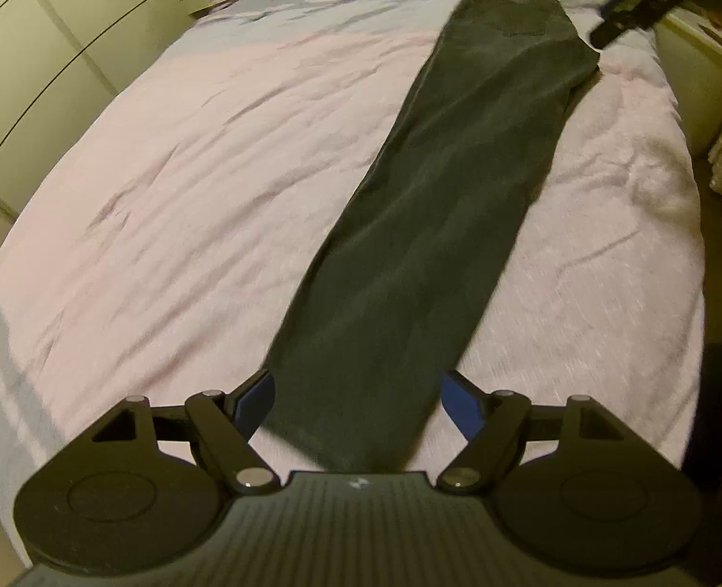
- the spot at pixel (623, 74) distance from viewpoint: 0.348 m
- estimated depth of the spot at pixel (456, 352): 0.270 m
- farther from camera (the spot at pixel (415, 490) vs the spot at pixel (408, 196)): the spot at pixel (408, 196)
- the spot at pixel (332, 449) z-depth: 0.261 m
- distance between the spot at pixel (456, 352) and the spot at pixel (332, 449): 0.125 m
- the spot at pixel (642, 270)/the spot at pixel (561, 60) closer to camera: the spot at pixel (642, 270)
